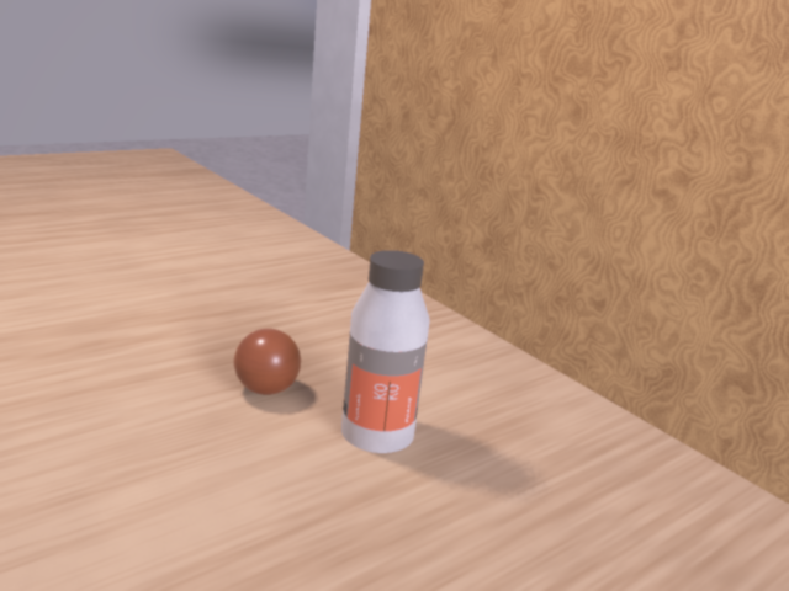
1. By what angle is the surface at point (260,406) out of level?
0 degrees
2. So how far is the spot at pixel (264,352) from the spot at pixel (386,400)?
0.09 m
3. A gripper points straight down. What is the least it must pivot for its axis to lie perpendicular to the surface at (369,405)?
90 degrees
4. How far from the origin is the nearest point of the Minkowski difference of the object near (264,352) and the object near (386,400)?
0.04 m
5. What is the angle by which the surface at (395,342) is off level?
90 degrees
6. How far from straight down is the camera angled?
67 degrees
